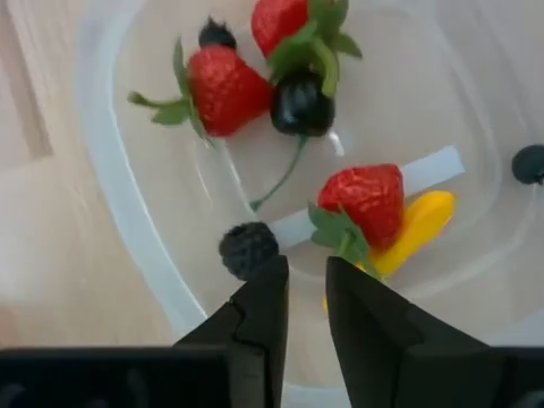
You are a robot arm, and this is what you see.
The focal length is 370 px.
depth from camera for the small dark berry at pixel column 532, row 164
Reply in plain English.
Close to 6in.
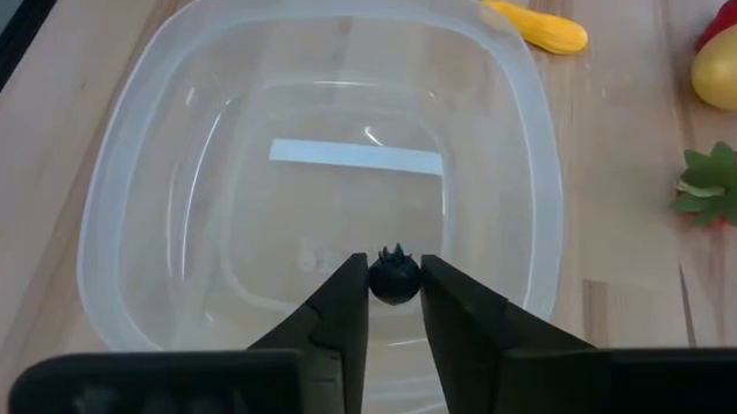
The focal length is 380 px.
depth from camera for the small dark berry at pixel column 392, row 277
Reply in plain English.
Close to 4in.
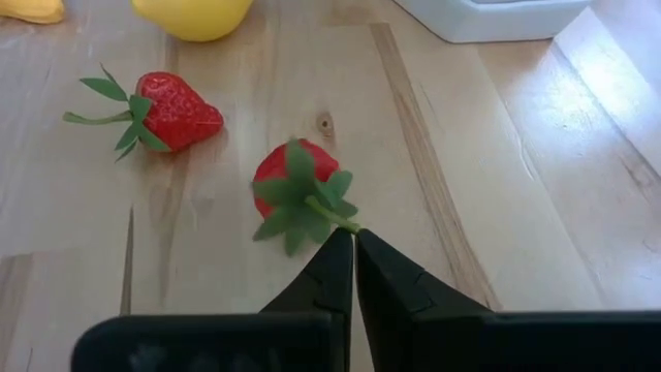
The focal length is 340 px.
depth from camera for point column 81, row 318
Reply in plain English.
Close to 5in.
